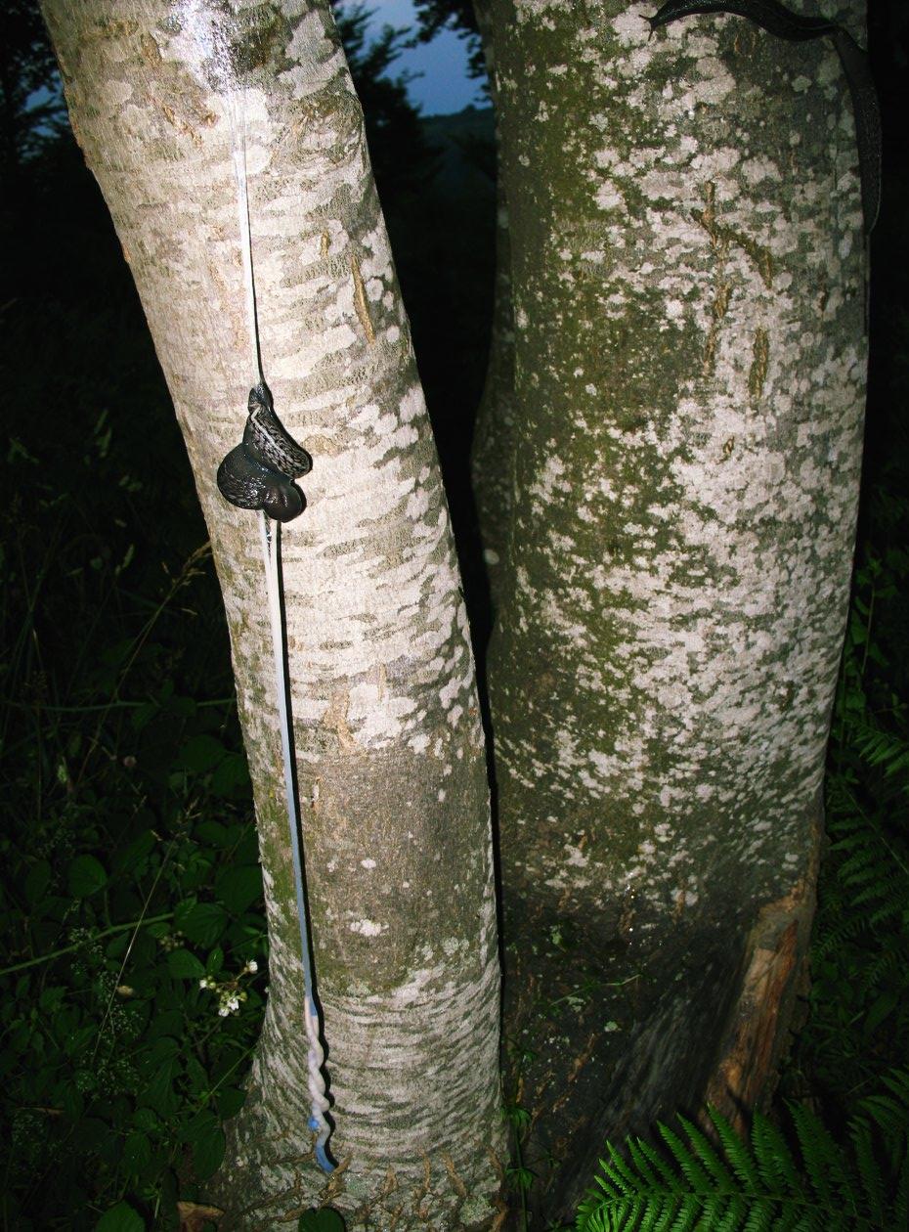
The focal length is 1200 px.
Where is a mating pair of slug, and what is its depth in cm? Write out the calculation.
Position in the image: (265, 463)
Opposite edges: (259, 382), (270, 516)
Apparent span = √((270 − 259)² + (516 − 382)²) = 134 px
Actual span ≈ 6.2 cm
Distance = focal length × actual span ÷ apparent span = 1200 × 6.2 ÷ 134 = 55.5 cm
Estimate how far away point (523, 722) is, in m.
0.814
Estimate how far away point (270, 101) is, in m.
0.519
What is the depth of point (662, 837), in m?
0.796
